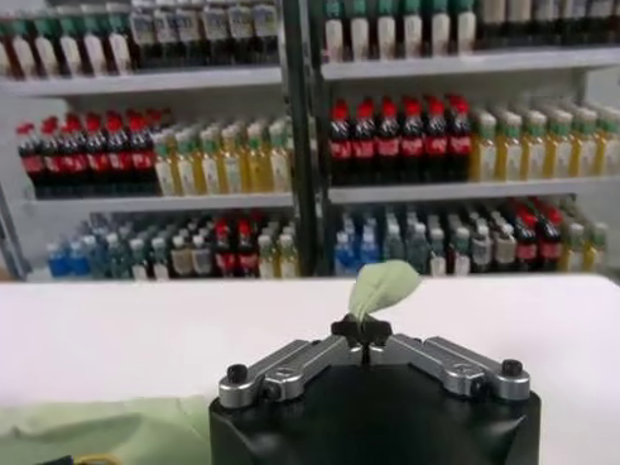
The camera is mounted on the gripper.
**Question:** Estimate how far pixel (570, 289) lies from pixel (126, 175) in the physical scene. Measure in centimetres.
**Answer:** About 127.1 cm.

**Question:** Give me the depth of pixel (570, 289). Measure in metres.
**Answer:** Estimated at 0.513 m.

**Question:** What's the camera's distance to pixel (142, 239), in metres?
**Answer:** Depth: 1.458 m.

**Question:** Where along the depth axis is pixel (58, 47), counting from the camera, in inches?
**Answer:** Pixel (58, 47) sits about 51.1 in away.

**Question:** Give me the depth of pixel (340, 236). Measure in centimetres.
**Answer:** That's 133.0 cm.

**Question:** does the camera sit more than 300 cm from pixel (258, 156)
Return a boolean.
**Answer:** false

